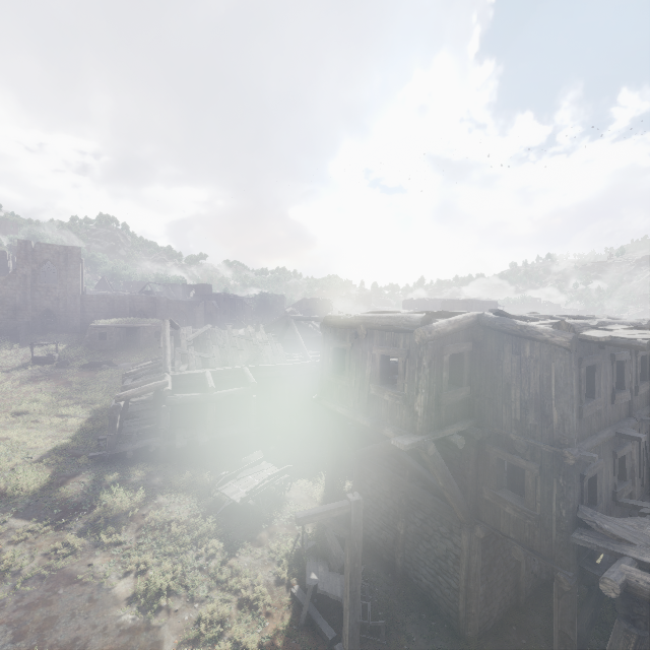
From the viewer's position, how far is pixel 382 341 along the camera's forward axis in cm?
941

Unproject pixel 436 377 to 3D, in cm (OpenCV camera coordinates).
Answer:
(288, 135, 841)

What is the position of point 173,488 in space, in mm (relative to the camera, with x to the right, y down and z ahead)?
(-6625, 7112, 14180)

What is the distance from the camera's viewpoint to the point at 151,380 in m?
18.9

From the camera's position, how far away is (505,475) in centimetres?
1200

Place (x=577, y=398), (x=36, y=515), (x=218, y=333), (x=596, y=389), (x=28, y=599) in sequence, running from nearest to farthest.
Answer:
(x=577, y=398)
(x=596, y=389)
(x=28, y=599)
(x=36, y=515)
(x=218, y=333)

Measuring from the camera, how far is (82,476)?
14125mm

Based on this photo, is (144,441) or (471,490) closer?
(471,490)

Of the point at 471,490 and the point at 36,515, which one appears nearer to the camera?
the point at 471,490

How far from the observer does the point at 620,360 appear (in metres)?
9.27

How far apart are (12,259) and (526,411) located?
234 ft

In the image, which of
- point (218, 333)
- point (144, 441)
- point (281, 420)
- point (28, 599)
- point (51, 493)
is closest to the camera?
point (28, 599)

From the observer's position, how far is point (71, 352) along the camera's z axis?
33.4 meters

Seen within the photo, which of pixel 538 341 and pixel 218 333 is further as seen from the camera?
pixel 218 333

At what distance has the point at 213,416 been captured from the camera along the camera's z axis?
17859 mm

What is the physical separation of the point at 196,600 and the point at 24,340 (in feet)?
133

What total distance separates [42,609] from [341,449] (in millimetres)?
13189

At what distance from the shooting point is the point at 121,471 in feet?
49.1

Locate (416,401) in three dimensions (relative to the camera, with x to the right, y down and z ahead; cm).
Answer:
(231, 193, 817)

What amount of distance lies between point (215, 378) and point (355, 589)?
49.0 feet

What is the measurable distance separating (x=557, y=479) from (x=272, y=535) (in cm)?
998

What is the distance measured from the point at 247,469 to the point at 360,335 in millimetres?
9210

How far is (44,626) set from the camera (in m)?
8.34
